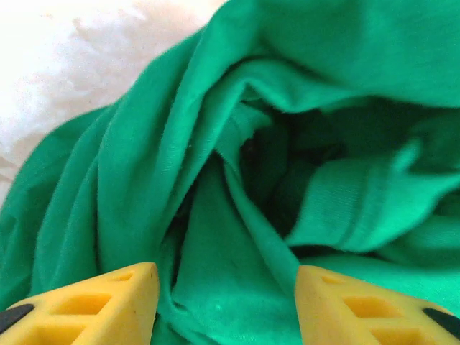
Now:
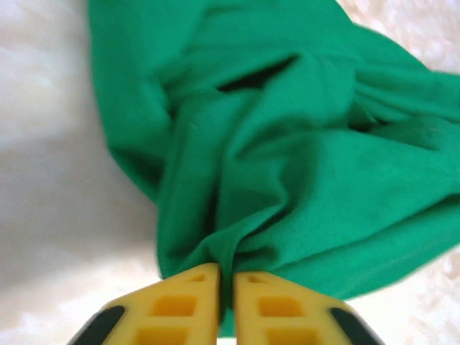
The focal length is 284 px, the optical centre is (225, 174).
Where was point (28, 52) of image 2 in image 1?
out of view
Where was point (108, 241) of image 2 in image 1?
out of view
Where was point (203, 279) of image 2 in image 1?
on the gripper
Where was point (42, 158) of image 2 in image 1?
out of view
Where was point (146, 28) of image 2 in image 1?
out of view
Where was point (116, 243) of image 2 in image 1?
out of view
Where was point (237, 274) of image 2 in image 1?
on the gripper
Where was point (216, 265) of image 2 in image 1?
on the gripper
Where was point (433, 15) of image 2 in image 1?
out of view
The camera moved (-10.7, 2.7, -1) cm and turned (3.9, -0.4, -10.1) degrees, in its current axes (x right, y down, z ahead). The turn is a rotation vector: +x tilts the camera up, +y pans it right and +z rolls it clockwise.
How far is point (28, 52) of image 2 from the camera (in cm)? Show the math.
In image 1: out of view, so can't triangulate
Depth by eye ≈ 16.3 cm
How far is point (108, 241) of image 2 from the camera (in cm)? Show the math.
In image 1: out of view, so can't triangulate
Depth by eye ≈ 16.3 cm
